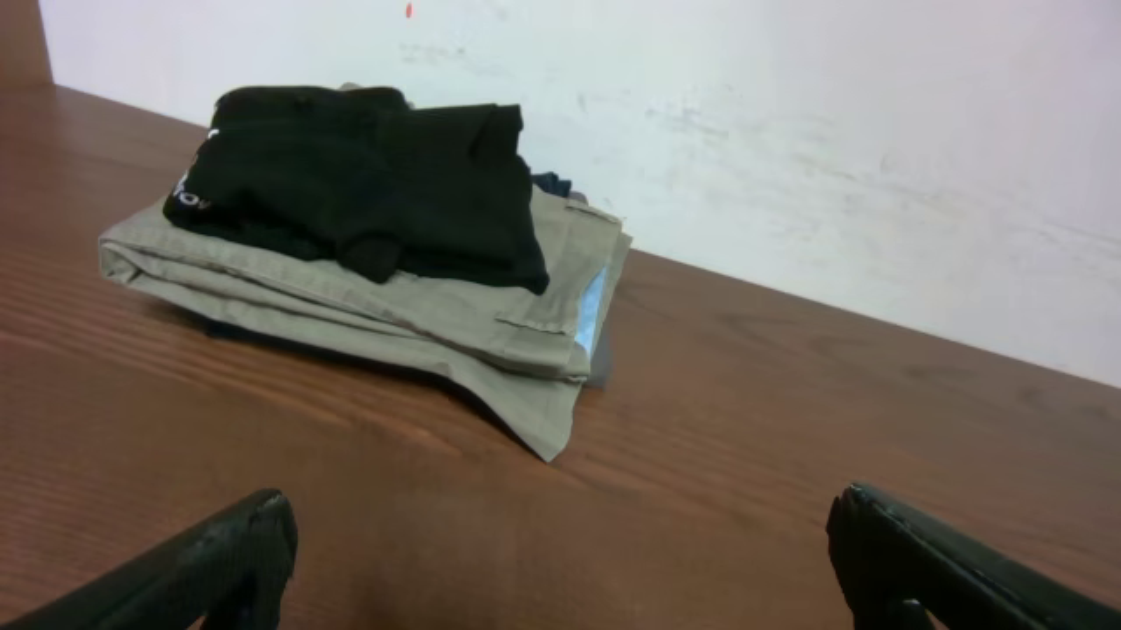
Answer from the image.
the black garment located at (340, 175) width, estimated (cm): 20.2
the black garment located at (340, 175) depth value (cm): 32.3
